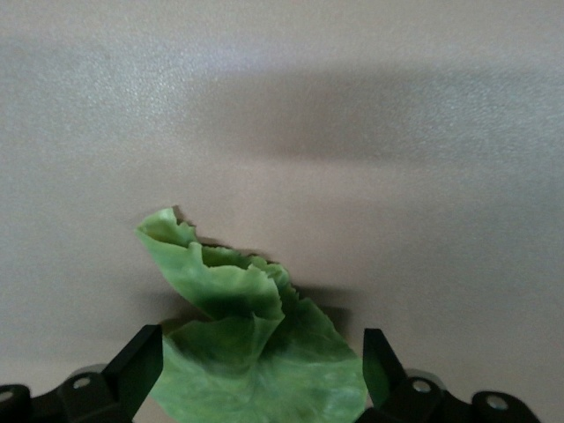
Query: distance left right from fingers to the leaf at (x=225, y=287)? In cm, please. Answer in JSON. Positive means left.
Result: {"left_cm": 1.4}
Query: In the image seen by the wrist camera, must the arm shift upward or downward to aim at the leaf at (x=225, y=287)? Answer in JSON.
Result: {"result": "up"}
Query: what is distance of the leaf at (x=225, y=287) to the camera
In cm, please. Answer in JSON.
Result: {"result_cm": 13.9}
